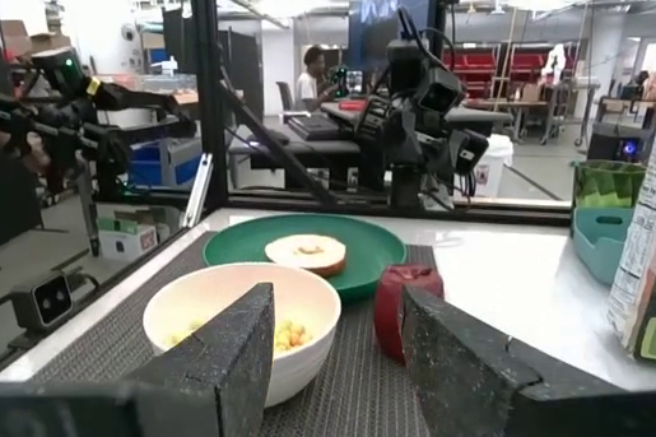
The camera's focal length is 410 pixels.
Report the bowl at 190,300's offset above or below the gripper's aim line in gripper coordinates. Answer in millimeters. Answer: 134 millimeters down
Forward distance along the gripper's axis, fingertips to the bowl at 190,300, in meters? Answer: 0.235 meters
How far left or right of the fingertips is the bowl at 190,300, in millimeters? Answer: 112 millimeters left
